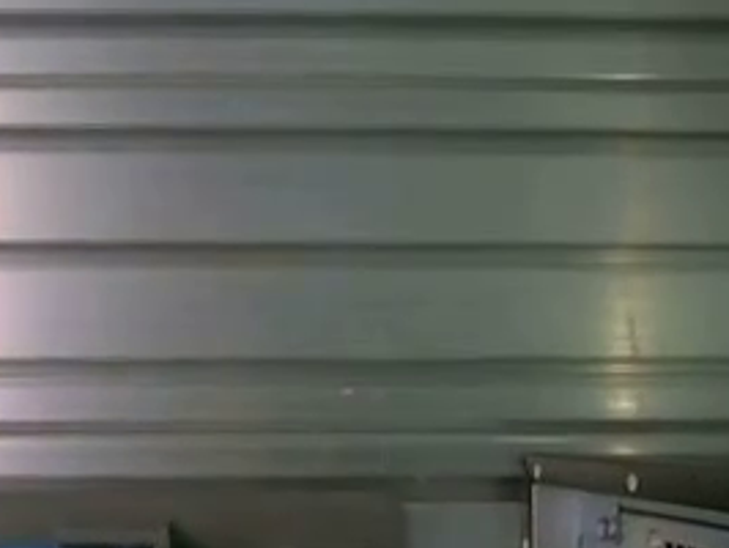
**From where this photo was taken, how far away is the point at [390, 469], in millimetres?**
roughly 370 mm

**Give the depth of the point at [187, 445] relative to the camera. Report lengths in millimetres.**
roughly 358 mm

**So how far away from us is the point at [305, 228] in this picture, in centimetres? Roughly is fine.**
roughly 38 cm

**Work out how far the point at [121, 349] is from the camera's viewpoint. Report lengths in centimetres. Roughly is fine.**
roughly 36 cm

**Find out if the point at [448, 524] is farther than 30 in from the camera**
no

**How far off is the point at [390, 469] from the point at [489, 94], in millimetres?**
roughly 133 mm

